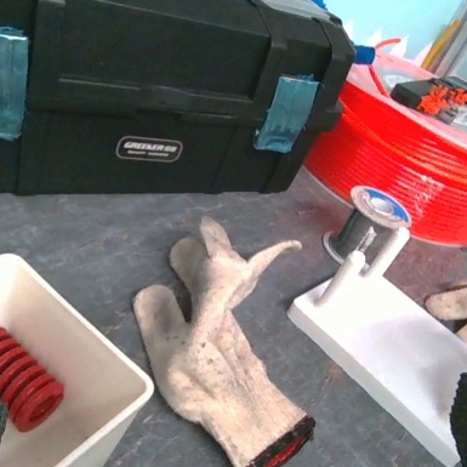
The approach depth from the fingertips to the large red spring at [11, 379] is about 11.8 cm.
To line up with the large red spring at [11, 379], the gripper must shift left.
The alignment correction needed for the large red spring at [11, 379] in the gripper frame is 11.4 cm left and 9.0 cm down.
